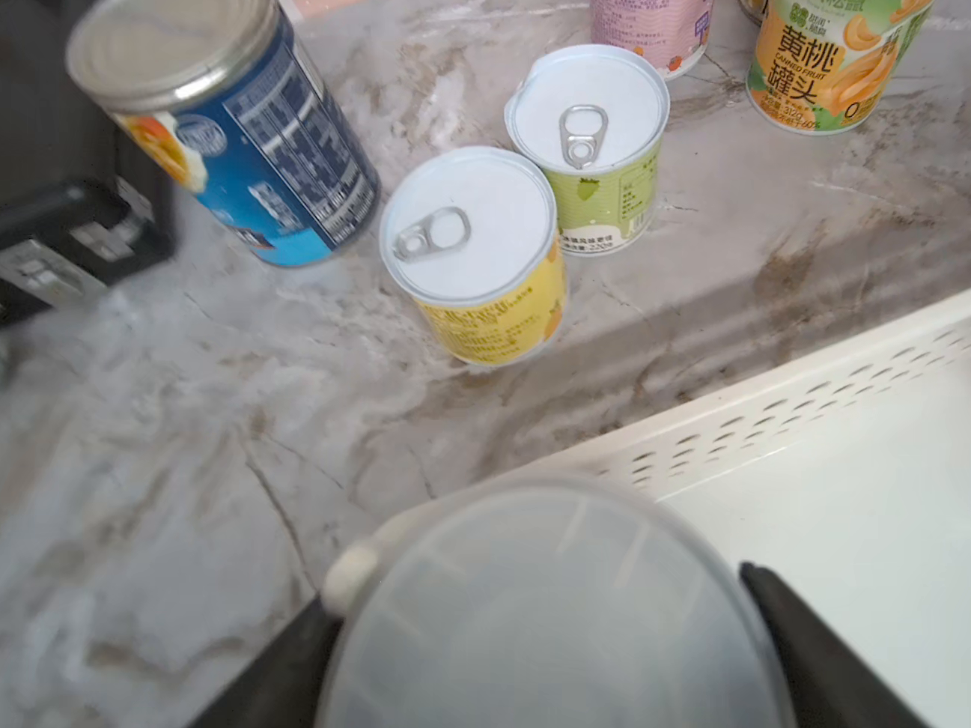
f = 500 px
Depth aside, aligning with the yellow can at (469, 216) needs a move of 0.03 metres left and 0.03 metres up.
Getting the TCP in line with the navy can at (185, 52) takes 0.14 metres left and 0.08 metres up.
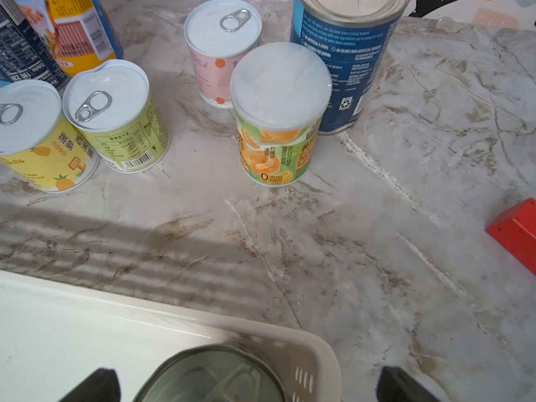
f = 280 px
Depth aside, aligning with the white-lidded can at (109, 105) needs a move of 0.12 metres left and 0.07 metres up.
Getting the TCP in line with the navy can at (347, 12) takes 0.07 metres right and 0.13 metres up.
